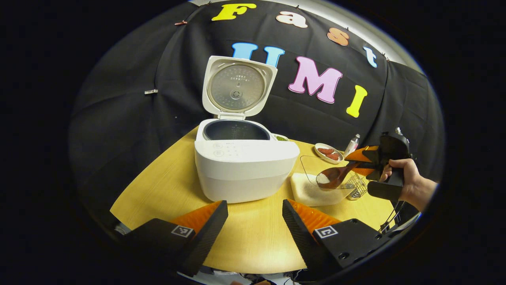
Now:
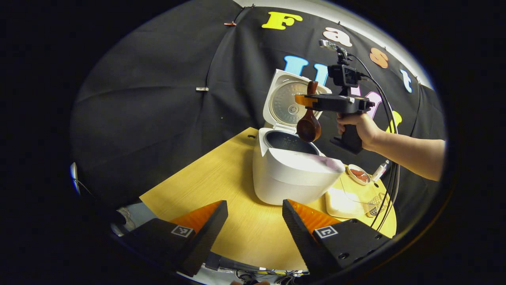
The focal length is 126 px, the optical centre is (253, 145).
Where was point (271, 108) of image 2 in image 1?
[211, 96]
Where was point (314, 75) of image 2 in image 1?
[264, 57]
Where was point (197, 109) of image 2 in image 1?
[150, 113]
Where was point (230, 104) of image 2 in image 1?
[180, 102]
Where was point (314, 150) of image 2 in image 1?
[266, 134]
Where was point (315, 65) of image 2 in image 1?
[265, 48]
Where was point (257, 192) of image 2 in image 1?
[204, 192]
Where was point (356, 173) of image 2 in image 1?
[325, 152]
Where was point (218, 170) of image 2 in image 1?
[168, 173]
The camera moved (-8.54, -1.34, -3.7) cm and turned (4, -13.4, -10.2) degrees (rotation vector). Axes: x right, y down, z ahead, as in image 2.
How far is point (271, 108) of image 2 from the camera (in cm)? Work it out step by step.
Match in image 1: (211, 96)
Lens distortion: too large to triangulate
Estimated depth ~ 45.1 cm
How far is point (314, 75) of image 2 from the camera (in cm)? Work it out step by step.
Match in image 1: (264, 57)
Lens distortion: too large to triangulate
Estimated depth ~ 63.1 cm
